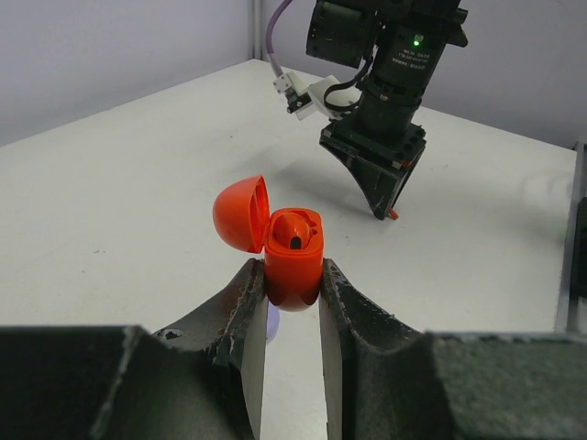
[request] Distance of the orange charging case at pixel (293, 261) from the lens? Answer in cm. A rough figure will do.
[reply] 12 cm
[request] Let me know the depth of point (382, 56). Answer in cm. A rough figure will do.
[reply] 32 cm
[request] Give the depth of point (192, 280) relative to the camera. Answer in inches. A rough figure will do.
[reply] 14 in
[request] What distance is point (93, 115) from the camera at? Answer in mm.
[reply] 632 mm
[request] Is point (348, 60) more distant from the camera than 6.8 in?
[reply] yes
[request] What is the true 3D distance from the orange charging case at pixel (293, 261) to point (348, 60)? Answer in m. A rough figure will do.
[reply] 0.27 m
